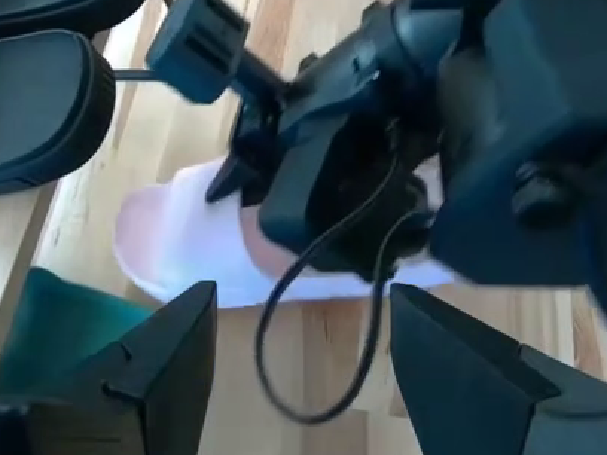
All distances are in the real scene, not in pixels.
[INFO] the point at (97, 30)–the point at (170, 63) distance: 4 in.
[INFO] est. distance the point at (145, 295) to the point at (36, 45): 8 in.
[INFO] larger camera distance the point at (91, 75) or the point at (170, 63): The point at (91, 75).
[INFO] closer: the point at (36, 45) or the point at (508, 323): The point at (36, 45).
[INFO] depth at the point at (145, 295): 15 in.
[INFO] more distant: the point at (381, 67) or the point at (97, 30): The point at (97, 30).
